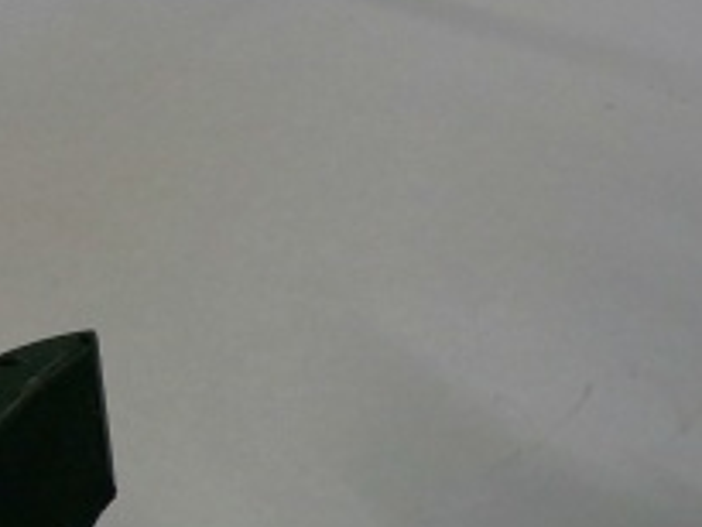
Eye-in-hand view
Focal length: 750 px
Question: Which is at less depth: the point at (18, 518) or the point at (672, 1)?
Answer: The point at (18, 518).

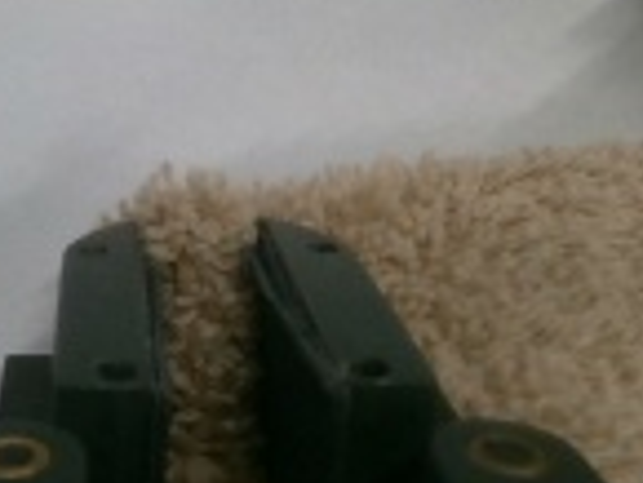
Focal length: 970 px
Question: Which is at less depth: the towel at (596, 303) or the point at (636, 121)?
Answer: The towel at (596, 303).

